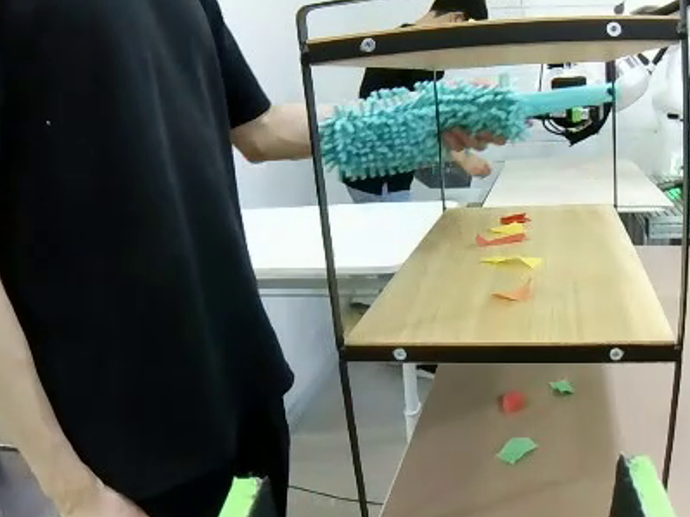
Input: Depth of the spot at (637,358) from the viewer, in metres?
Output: It's about 0.326m away.
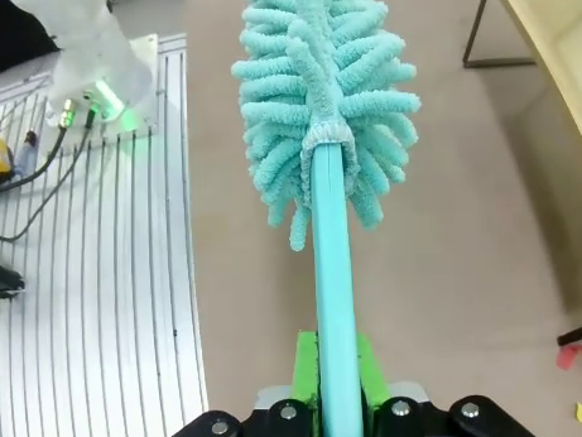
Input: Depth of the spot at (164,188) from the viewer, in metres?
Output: It's about 0.719m away.
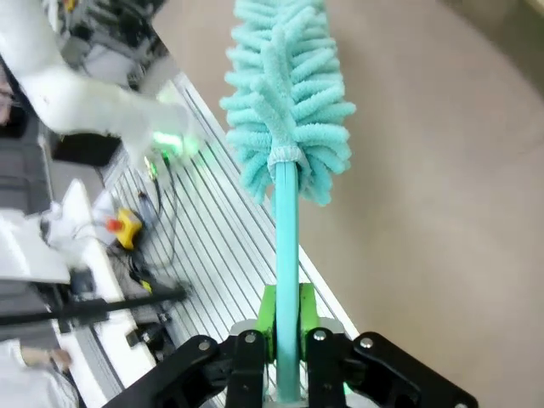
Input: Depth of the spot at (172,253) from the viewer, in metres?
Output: It's about 0.755m away.
